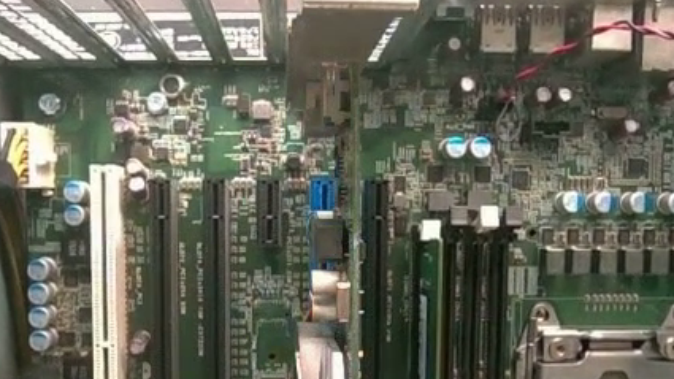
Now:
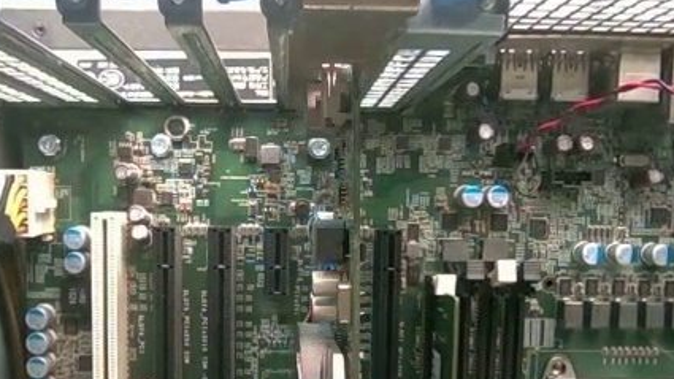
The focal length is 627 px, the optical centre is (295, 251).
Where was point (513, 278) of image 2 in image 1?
[496, 223]
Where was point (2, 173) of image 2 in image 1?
[4, 126]
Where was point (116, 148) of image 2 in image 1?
[113, 106]
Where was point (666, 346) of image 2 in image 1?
[646, 293]
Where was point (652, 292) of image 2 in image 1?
[631, 240]
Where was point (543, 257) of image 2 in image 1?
[525, 207]
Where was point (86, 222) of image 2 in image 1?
[85, 177]
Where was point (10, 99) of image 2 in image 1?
[11, 56]
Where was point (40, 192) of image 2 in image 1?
[40, 146]
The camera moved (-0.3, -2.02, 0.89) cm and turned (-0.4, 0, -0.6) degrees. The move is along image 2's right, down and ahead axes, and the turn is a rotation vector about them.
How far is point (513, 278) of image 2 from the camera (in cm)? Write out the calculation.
Match in image 1: (496, 223)
Lens distortion: small
Corrected for the turn = (496, 223) rotated by (0.4, 0, 0.6) degrees = (496, 221)
Parallax in y = 221 − 278 = -57 px
Pixels from centre = 221 − 251 = -30 px
Depth = (focal length × move down − pixels from centre × move ahead) / parallax = (627 × (-2.02) − (-30) × 0.89) / (-57) = (-1266.54 − (-26.7)) / (-57) = -1239.84 / (-57) = 21.8 cm
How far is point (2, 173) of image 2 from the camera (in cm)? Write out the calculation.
Match in image 1: (4, 126)
Lens distortion: small
Corrected for the turn = (4, 126) rotated by (0.4, 0, 0.6) degrees = (5, 118)
Parallax in y = 118 − 173 = -55 px
Pixels from centre = 118 − 251 = -133 px
Depth = (focal length × move down − pixels from centre × move ahead) / parallax = (627 × (-2.02) − (-133) × 0.89) / (-55) = (-1266.54 − (-118.37)) / (-55) = -1148.17 / (-55) = 20.9 cm
